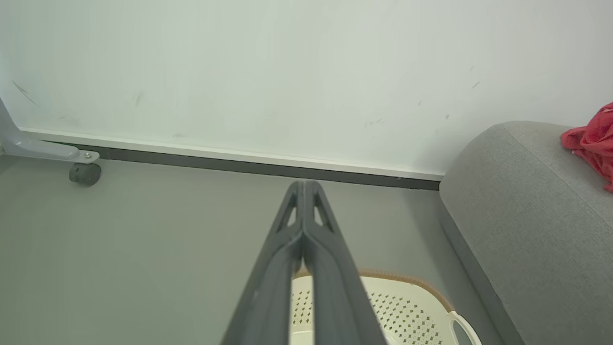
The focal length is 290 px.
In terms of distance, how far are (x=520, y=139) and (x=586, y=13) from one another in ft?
1.16

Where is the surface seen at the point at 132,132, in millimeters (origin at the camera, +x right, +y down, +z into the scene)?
(-432, -100, 688)

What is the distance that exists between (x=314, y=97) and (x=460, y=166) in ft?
1.23

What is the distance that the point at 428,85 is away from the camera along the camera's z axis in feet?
2.23

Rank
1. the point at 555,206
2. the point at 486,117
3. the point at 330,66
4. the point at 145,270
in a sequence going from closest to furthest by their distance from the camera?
the point at 555,206, the point at 145,270, the point at 330,66, the point at 486,117

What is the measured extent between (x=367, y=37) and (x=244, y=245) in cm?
52.2

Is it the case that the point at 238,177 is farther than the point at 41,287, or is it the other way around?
the point at 238,177

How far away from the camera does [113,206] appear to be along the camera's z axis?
0.62 metres

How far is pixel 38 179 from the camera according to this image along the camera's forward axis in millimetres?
630

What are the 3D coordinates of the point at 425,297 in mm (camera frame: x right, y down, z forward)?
(200, 209, 464)

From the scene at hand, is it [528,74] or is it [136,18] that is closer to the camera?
[136,18]

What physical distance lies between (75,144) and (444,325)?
0.89m

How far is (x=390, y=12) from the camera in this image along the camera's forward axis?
1.895ft

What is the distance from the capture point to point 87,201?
24.13 inches

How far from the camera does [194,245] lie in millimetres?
592

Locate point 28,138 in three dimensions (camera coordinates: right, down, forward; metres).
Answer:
(-0.629, -0.077, 0.602)

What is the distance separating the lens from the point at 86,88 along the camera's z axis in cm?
61.3

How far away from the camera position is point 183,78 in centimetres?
62.2

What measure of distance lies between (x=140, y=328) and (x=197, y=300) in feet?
0.32

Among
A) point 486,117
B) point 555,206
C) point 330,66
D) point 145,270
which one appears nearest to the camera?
point 555,206

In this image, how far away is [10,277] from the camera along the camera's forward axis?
0.46 metres

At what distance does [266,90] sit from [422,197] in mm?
556

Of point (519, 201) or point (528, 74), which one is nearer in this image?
point (519, 201)
